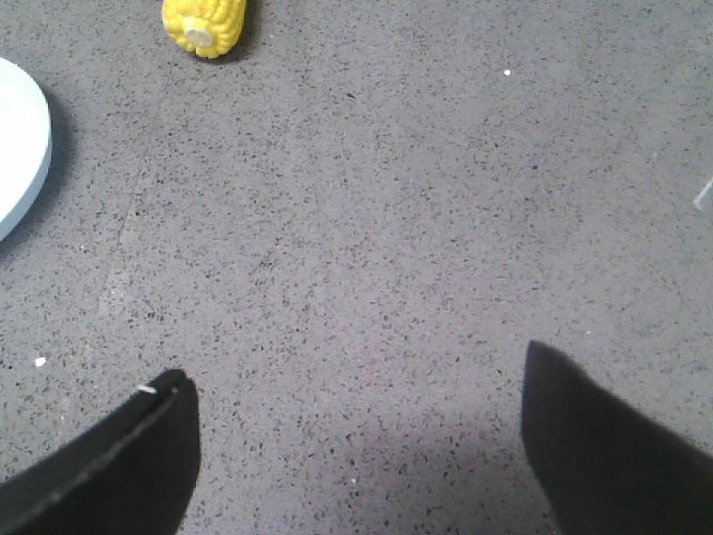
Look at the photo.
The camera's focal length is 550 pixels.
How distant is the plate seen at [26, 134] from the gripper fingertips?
The plate seen at [26, 134] is 31.9 centimeters away.
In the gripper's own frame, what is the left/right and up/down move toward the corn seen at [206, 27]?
It's 9.8 centimeters left and 8.3 centimeters up.
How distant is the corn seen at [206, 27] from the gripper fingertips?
The corn seen at [206, 27] is 30.9 centimeters away.
